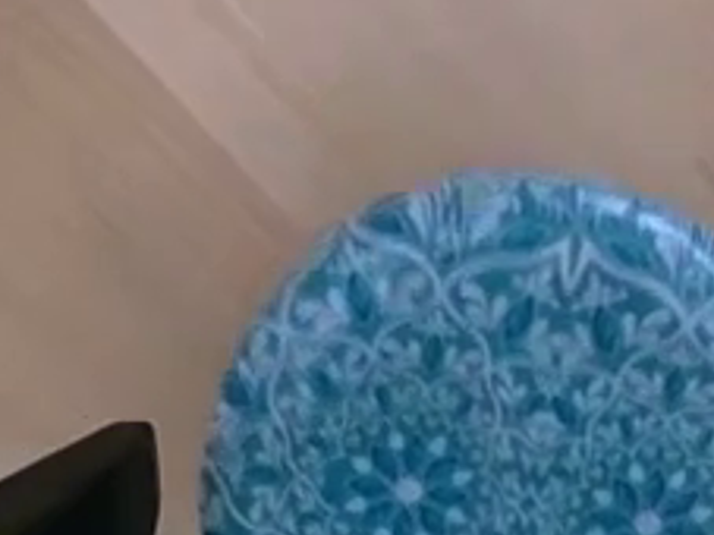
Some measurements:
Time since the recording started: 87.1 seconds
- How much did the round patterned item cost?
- I can't tell from the photo how much it cost.
- What is the distance between point (259, 325) and the blue patterned holder near (517, 479), measured point to point? Round it. Don't use digits.
- three centimetres
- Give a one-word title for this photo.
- Patterned
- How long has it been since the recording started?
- It has been 87.1 seconds since the recording started.
- I'd like the distance from the camera to the blue patterned holder near (517, 479). Round it. Don't use digits.
- nine centimetres
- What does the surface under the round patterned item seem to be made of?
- It seems to be made of wood, or something with a wood-like finish.
- As seen in the photo, which lies farther from the camera: point (303, 347) or point (215, 158)?
- point (215, 158)
- What depth does the camera see point (259, 325) at? Round it. Don't use digits.
- nine centimetres
